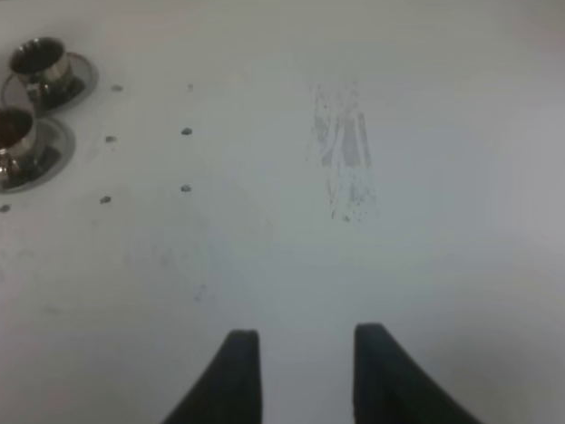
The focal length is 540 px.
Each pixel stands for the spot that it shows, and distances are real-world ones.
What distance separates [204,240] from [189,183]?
0.066 metres

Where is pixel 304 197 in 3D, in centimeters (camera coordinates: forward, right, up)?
(46.9, 1.9, 1.3)

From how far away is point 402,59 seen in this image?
56.8 cm

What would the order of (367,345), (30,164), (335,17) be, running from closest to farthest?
1. (367,345)
2. (30,164)
3. (335,17)

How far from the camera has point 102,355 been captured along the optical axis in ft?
1.298

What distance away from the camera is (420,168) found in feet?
1.562

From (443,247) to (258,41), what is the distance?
32.3 centimetres

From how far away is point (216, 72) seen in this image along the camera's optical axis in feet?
1.913

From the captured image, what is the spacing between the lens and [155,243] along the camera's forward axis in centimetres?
45.3

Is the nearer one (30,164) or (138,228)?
(138,228)

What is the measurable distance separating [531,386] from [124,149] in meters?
0.393

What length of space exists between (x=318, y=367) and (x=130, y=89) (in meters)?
0.362

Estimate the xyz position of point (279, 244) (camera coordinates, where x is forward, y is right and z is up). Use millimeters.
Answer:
(442, -2, -26)

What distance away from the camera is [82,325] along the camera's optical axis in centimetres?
41.2

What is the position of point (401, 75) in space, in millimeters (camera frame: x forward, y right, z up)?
(552, 119, 137)

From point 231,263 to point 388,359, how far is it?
1.122ft

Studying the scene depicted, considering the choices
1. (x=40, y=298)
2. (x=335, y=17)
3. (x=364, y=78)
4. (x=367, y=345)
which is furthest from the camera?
(x=335, y=17)

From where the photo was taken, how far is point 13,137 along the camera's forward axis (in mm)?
493

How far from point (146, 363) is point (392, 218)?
22.0 centimetres

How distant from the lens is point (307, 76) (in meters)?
0.566

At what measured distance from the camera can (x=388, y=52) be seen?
0.577 m

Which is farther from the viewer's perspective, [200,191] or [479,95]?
[479,95]

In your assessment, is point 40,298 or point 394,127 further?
point 394,127
